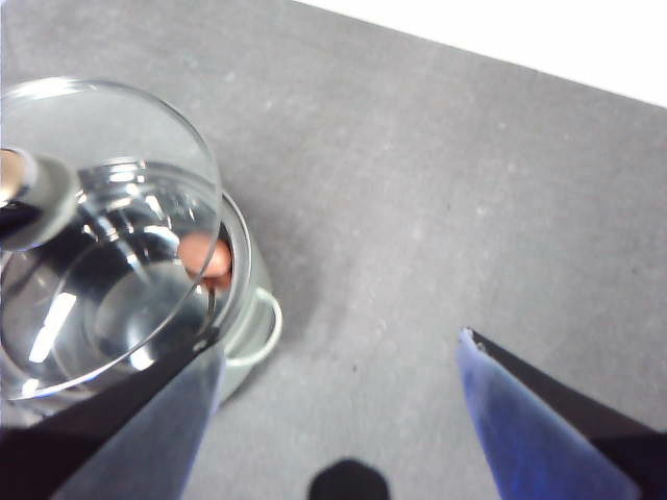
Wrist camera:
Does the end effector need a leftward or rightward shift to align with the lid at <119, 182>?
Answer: Left
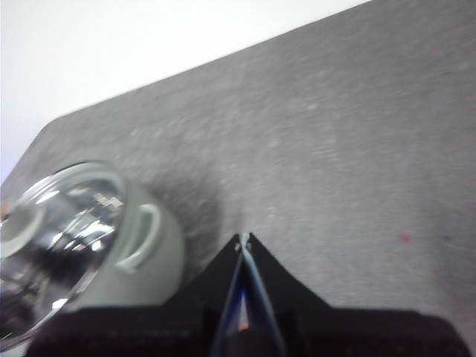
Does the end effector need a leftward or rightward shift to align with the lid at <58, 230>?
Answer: Left
